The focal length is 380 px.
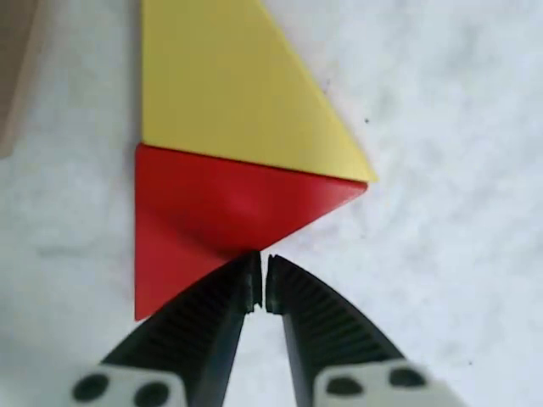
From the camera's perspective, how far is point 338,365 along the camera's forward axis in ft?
0.264

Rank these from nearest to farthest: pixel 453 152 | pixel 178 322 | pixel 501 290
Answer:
1. pixel 178 322
2. pixel 453 152
3. pixel 501 290

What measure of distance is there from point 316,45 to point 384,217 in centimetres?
5.7

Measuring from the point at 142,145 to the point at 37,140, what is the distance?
0.034 metres

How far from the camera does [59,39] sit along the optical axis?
0.339 ft

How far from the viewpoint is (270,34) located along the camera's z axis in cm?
9.7

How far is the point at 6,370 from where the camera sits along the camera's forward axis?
0.160m

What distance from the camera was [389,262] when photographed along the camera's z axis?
0.431 ft

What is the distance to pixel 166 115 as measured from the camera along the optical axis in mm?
107

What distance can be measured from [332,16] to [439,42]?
29 millimetres

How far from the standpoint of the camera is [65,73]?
0.353 feet

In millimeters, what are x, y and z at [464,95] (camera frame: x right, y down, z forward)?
(52, -30, 107)

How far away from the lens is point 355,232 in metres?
0.127

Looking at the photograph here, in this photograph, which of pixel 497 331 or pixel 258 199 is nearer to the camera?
pixel 258 199

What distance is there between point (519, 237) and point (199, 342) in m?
0.106

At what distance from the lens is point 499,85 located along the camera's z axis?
106 mm

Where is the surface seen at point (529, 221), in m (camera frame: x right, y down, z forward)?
(0.080, 0.006, 0.123)

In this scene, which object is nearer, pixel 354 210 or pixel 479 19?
pixel 479 19

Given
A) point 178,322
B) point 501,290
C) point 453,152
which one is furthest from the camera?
point 501,290

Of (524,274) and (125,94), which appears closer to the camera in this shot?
(125,94)

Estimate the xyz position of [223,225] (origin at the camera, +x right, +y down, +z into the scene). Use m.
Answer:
(-0.018, 0.007, 0.120)

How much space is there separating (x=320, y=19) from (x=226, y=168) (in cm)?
4.7
